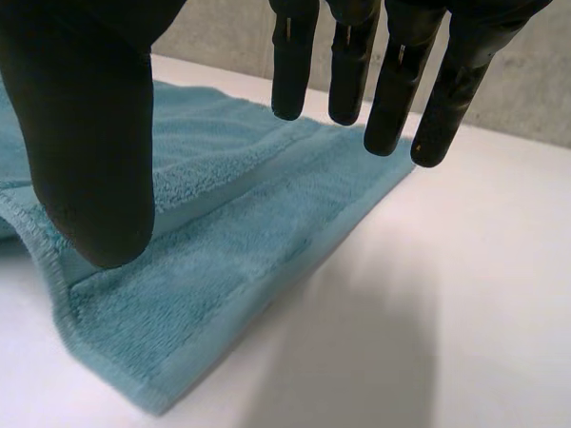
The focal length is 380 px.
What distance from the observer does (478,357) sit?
0.195 meters

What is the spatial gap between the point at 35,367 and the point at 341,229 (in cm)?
19.6

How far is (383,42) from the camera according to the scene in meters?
0.631

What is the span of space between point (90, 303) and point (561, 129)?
697mm

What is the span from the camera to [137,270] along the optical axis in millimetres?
210

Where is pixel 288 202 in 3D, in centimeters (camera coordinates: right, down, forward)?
(0.3, -0.9, 29.7)

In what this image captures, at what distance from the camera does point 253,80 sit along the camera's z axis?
709mm

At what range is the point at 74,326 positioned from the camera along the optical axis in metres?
0.173

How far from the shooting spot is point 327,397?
0.536 feet

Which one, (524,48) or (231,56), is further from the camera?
(231,56)

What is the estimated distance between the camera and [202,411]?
0.495ft

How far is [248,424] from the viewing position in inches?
5.86

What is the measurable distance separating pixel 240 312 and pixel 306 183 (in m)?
0.161

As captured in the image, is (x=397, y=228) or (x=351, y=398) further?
(x=397, y=228)

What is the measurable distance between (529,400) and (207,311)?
0.163m

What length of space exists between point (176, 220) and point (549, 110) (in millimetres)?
620

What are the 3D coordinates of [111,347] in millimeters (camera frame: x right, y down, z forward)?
(-78, 60, 168)

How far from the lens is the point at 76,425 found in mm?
140

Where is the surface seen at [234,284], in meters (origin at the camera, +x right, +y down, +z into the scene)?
(-0.028, 0.040, 0.210)

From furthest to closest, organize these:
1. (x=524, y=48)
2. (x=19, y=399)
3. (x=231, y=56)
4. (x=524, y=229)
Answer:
(x=231, y=56)
(x=524, y=48)
(x=524, y=229)
(x=19, y=399)

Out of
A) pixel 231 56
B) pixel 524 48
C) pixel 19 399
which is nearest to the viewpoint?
pixel 19 399

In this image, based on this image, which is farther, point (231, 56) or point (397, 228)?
point (231, 56)

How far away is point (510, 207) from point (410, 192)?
0.104 meters
